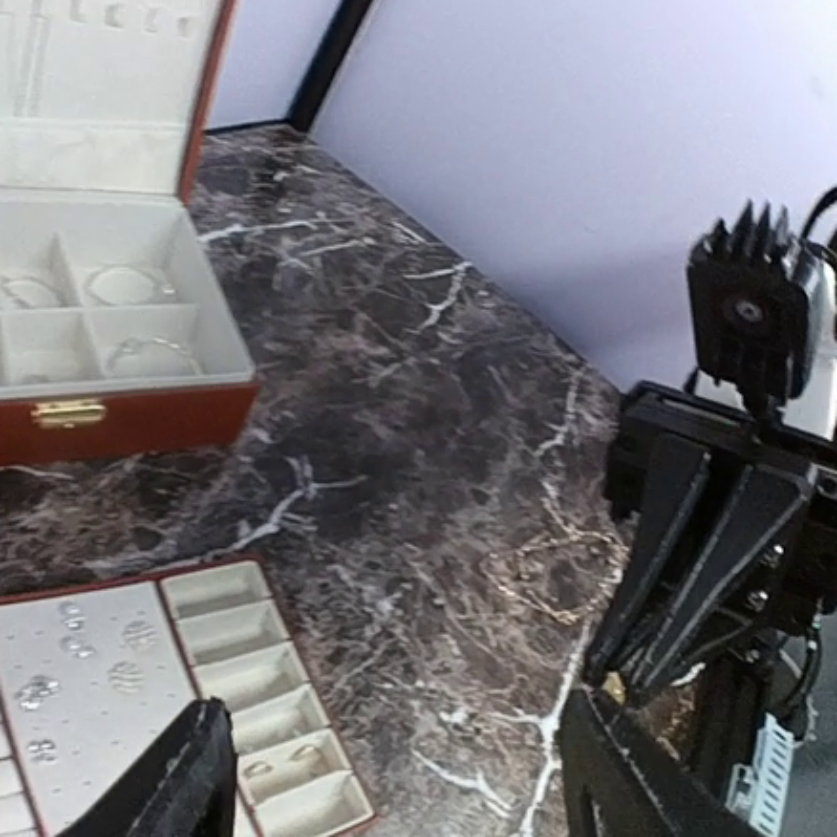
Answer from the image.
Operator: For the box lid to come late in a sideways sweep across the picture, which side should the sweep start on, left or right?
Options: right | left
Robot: right
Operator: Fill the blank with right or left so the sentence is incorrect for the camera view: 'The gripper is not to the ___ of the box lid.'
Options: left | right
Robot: right
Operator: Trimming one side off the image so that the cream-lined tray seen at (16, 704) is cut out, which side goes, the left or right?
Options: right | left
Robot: left
